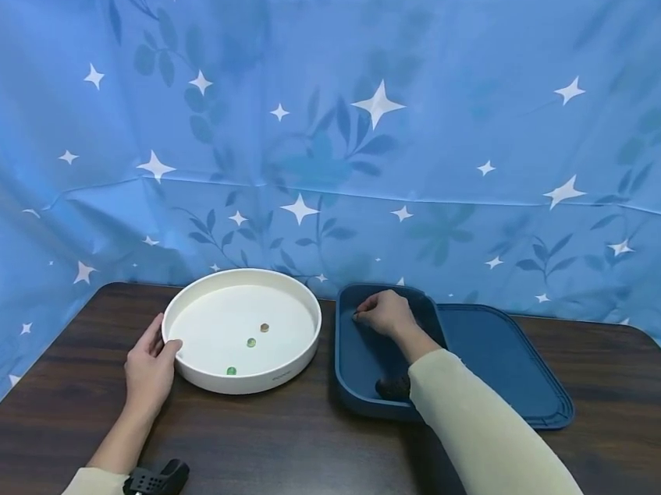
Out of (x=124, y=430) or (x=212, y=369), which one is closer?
(x=124, y=430)

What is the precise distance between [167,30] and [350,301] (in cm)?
52.9

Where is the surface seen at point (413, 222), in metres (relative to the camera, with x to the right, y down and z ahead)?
(0.127, -0.043, 0.582)

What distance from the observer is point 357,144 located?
1.659 ft

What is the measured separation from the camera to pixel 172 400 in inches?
19.63

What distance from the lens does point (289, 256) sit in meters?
0.662

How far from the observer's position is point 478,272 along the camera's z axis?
25.95 inches

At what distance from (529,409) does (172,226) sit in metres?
0.631

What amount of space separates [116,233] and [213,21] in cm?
39.1

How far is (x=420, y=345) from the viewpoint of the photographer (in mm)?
478

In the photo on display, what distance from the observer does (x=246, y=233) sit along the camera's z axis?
63.1 centimetres

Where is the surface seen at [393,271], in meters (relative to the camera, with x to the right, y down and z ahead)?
(0.108, 0.047, 0.655)

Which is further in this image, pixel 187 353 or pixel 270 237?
pixel 270 237

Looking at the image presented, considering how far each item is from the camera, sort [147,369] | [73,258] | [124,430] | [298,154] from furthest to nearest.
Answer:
[73,258] → [298,154] → [147,369] → [124,430]

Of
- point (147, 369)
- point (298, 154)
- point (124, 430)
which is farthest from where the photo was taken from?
point (298, 154)

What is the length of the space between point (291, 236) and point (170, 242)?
0.218m

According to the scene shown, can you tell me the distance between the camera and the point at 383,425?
0.509m

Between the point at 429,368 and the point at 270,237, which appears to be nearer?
the point at 429,368

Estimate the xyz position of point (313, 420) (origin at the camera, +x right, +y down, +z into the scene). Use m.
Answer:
(-0.023, 0.262, 0.502)

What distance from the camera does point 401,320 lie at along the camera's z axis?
20.61 inches

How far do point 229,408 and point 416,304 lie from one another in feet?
1.168

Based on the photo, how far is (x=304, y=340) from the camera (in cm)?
58.5

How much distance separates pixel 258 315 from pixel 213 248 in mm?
167
